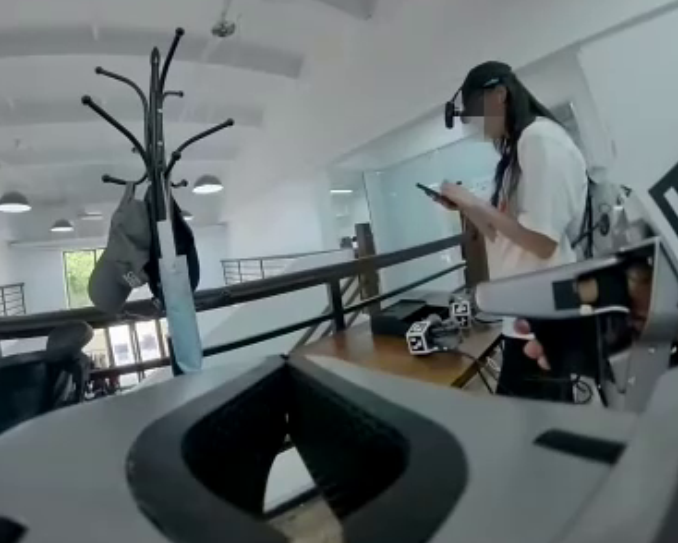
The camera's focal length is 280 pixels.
Q: how far past the grey garment @ (128, 252) is the surface at (71, 132), depth-wise
A) 0.48 m
B) 2.28 m
C) 1.04 m
D) 4.98 m
A: B
Q: How far away does the pale blue folded umbrella @ (178, 311) sit from the point where this was shot?
A) 1.05 m
B) 0.14 m
C) 0.53 m
D) 0.27 m
A: C
Q: How far away does the black coat stand @ (159, 156) sit from the point where this was shot?
A) 1.06 m
B) 0.54 m
A: B
Q: If you stretched a string from the black coat stand @ (159, 156) straight to the grey garment @ (128, 252), how long would it be?
A) 0.51 m
B) 0.25 m
C) 0.12 m
D) 1.06 m
A: B
Q: closest to cam between the surface at (300, 54) and the surface at (209, 141)?
A) the surface at (209, 141)
B) the surface at (300, 54)
A: B
Q: Give me the range from the camera to the surface at (96, 126).
A) 2.95 m
B) 0.31 m
C) 1.40 m
D) 0.66 m
A: A
